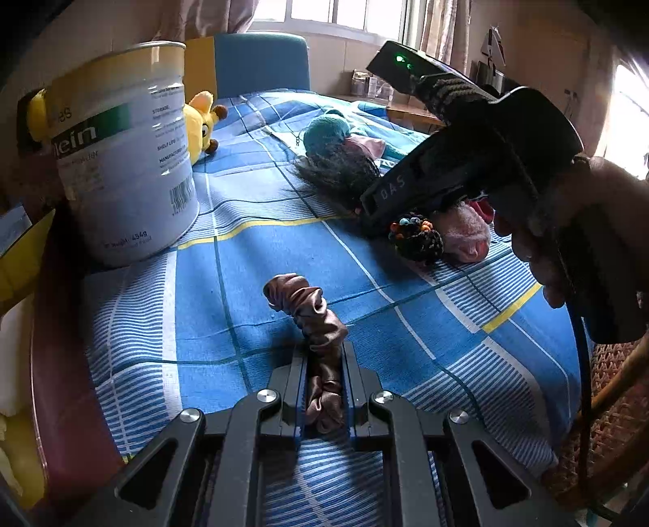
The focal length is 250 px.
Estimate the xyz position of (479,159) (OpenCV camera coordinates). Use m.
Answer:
(0.066, -0.052, 0.080)

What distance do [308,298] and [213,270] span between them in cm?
9.0

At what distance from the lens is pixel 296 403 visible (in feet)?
0.25

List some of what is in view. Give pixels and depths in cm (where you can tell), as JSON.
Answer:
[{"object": "brown satin scrunchie", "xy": [308, 308], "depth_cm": 10.5}, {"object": "blue plaid cloth", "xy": [260, 251], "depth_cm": 17.7}, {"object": "tall white tin", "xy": [126, 154], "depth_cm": 10.9}, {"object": "bun", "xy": [416, 239], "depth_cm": 17.2}, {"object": "wicker chair", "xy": [609, 385]}]

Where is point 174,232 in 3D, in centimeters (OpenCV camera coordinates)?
(-12.2, -4.3, 17.8)

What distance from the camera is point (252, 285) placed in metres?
0.15

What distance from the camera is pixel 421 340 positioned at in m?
0.13

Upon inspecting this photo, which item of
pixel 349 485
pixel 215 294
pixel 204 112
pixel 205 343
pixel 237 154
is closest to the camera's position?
pixel 349 485

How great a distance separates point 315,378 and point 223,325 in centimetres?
6.2

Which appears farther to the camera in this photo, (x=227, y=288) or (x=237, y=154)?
(x=237, y=154)

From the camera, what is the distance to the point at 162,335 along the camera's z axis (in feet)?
0.39

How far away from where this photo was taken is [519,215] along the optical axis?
0.300ft

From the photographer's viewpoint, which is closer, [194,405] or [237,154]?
[194,405]

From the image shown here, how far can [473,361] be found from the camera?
120mm

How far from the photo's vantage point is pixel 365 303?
0.15 metres

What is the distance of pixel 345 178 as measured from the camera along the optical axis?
8.72 inches

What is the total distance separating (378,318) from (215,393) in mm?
98

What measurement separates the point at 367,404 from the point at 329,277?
0.330 ft
